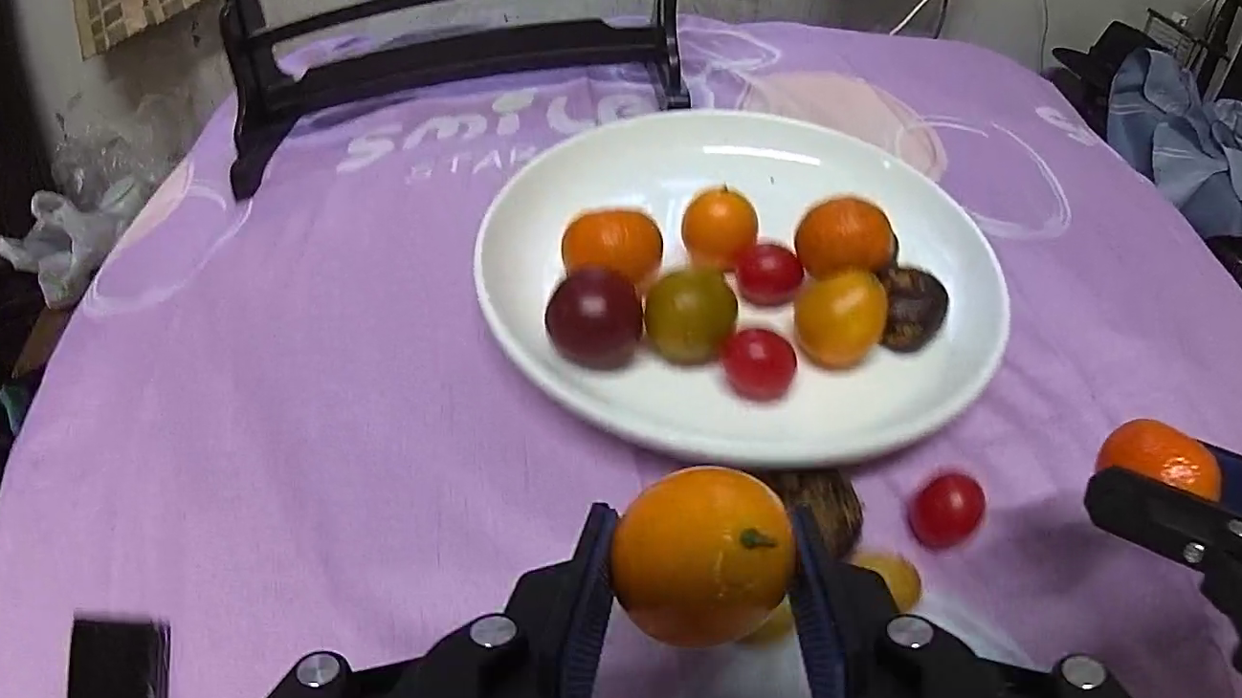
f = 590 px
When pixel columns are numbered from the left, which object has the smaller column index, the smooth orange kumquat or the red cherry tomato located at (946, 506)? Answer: the smooth orange kumquat
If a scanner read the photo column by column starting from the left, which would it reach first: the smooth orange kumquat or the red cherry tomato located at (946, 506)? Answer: the smooth orange kumquat
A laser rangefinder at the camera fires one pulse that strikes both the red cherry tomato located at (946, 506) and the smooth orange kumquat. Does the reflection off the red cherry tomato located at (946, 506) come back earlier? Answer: no
